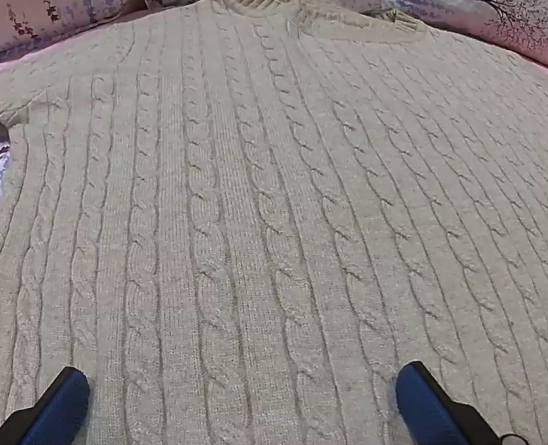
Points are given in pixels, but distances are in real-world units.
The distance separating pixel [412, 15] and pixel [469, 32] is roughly 82 mm.
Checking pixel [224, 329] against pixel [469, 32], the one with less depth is pixel [224, 329].
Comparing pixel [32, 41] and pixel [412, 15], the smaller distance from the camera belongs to pixel [32, 41].
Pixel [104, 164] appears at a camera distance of 163 mm.
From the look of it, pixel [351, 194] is 158 mm from the camera.
